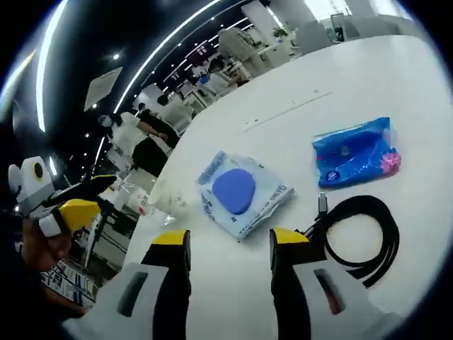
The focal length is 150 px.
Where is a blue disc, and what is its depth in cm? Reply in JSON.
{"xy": [241, 193], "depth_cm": 24.6}
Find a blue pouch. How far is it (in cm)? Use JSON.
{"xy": [357, 152], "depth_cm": 14.5}
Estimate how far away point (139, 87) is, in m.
4.126
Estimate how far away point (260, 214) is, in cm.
19.3
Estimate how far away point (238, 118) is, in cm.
50.5
